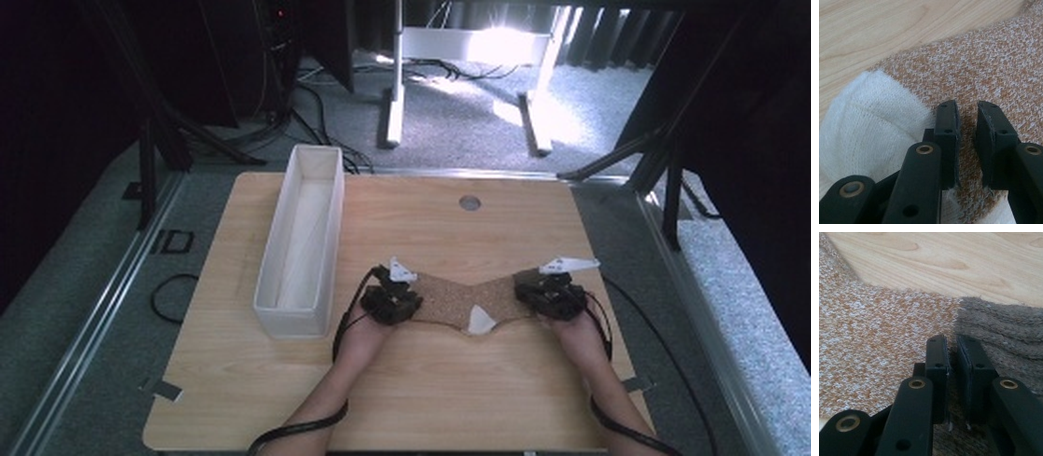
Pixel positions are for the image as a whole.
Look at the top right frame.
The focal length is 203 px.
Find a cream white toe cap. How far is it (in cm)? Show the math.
Pixel: (869, 128)
Opposite edges: (829, 179), (903, 88)
Size in pixels = sqrt((903 - 829)**2 + (179 - 88)**2) = 117 px
True size ~ 5.8 cm
Depth = focal length * true size / size in pixels = 203 * 5.8 / 117 = 10.1 cm
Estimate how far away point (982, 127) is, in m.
0.090
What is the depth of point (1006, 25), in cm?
16.6
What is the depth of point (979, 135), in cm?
9.7
